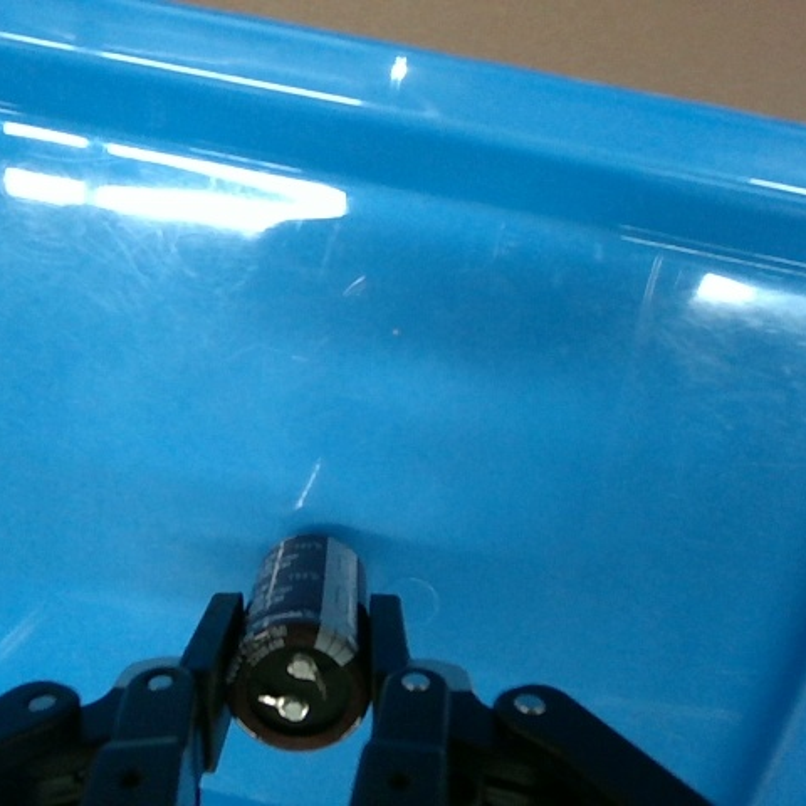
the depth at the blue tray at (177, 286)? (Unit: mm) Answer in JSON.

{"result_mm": 166}

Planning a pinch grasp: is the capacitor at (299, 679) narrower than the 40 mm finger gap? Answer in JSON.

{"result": true}

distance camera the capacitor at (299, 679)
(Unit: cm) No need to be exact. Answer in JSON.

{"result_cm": 13}

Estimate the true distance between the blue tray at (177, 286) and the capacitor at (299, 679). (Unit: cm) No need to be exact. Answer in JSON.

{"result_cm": 10}

